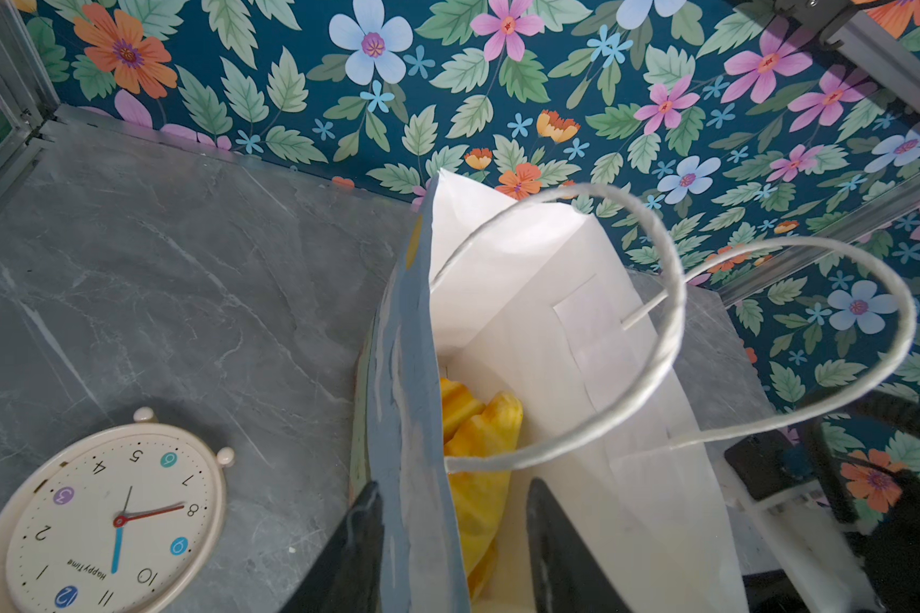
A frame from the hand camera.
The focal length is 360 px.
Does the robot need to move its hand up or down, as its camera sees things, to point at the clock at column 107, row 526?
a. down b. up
a. down
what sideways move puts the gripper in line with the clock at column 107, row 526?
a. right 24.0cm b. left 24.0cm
b. left 24.0cm
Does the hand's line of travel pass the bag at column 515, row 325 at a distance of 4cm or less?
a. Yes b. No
b. No
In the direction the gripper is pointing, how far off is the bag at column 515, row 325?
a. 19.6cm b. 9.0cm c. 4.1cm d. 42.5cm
a. 19.6cm
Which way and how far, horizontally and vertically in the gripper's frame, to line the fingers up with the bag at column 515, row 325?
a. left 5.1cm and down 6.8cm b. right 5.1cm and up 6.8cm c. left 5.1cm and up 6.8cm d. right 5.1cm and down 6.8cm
d. right 5.1cm and down 6.8cm
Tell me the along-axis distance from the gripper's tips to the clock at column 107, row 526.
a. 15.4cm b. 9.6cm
b. 9.6cm
